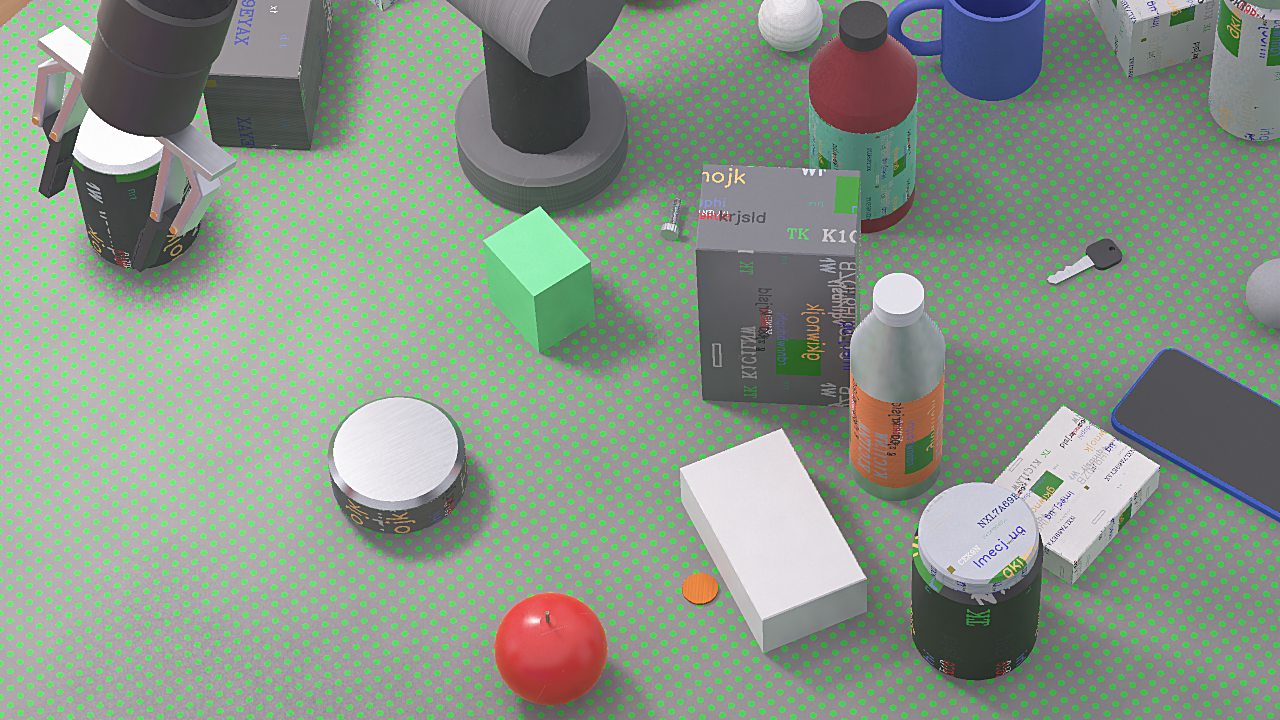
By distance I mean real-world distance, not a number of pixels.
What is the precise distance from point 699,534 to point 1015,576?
0.776ft

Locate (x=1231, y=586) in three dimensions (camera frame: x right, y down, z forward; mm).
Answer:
(359, 138, 2677)

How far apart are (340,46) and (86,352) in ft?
0.949

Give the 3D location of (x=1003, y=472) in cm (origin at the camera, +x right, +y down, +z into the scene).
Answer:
(22.3, 6.9, 270.1)

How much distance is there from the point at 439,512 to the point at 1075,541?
390 millimetres

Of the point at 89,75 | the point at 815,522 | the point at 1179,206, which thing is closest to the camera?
the point at 89,75

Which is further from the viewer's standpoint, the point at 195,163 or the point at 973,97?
the point at 973,97

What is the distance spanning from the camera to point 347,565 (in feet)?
8.891

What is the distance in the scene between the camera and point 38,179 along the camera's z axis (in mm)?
2890

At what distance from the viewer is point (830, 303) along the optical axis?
2672 millimetres

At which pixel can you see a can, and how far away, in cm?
[398, 464], 270.9 cm

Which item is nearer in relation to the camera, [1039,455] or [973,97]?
[1039,455]

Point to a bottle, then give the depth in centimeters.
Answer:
(866, 113), 273.9 centimeters

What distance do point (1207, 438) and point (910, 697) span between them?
10.21 inches

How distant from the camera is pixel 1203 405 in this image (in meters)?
2.744

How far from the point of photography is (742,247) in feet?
8.651

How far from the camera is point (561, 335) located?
279.7 centimetres

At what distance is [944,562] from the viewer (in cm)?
256.3

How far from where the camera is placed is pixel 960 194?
9.366 ft
